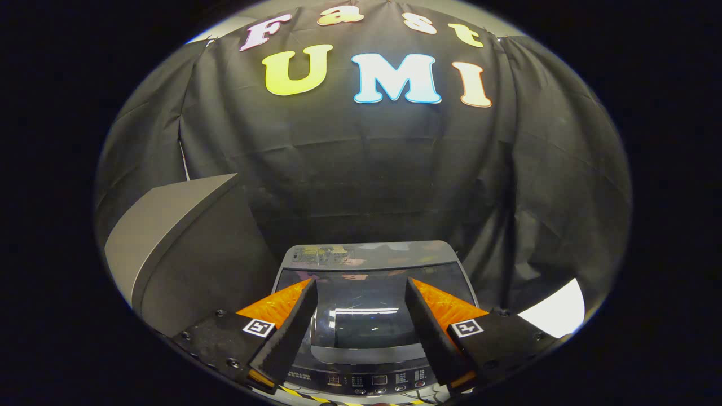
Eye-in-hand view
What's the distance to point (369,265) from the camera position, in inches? About 13.7 inches.
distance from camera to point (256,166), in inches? Somewhere near 28.3 inches.
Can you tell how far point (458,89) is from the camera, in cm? 55.2 centimetres, roughly.
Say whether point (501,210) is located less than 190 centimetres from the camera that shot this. Yes
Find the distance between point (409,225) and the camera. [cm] 92.6 centimetres, roughly.
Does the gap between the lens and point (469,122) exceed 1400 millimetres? No
